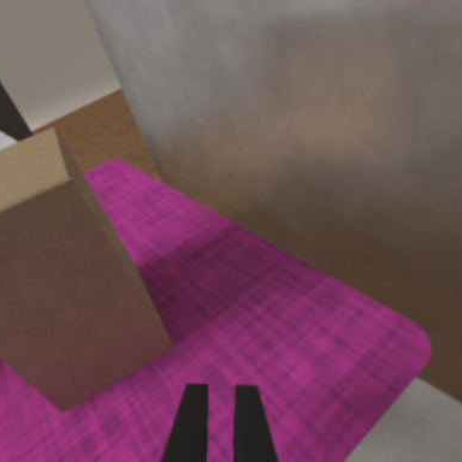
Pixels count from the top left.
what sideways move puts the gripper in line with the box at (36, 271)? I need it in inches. Left 2.3 inches
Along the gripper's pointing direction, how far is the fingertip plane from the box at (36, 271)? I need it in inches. 0.6 inches
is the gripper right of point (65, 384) Yes
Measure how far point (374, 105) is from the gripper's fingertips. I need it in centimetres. 39.2 centimetres
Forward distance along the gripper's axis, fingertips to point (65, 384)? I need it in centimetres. 3.5 centimetres
